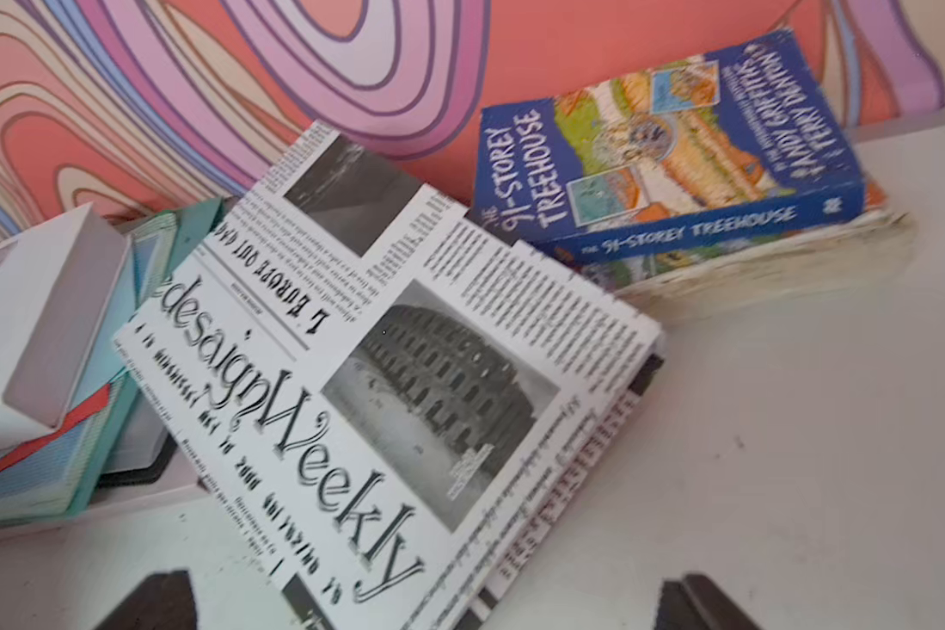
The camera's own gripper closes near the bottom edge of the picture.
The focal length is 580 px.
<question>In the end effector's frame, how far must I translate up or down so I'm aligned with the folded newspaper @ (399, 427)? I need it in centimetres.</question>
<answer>Down by 8.6 centimetres.</answer>
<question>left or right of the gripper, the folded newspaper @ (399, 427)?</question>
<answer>Left.</answer>
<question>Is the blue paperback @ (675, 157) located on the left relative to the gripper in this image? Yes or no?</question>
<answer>No.</answer>
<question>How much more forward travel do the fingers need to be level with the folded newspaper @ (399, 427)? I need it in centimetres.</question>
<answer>14.6 centimetres.</answer>
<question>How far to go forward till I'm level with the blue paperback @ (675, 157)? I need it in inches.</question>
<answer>10.5 inches.</answer>
